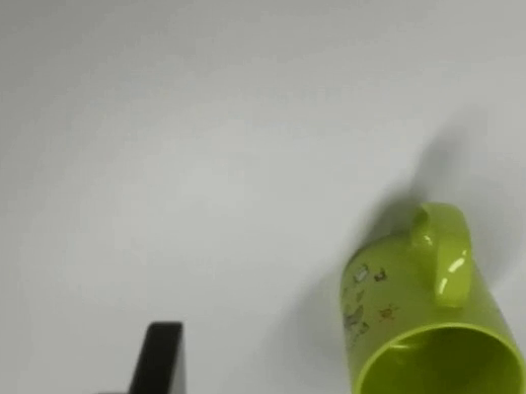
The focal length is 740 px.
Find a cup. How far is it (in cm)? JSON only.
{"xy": [435, 360], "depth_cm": 43.3}
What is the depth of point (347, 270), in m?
0.431
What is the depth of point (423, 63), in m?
0.377
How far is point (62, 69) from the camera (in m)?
0.383
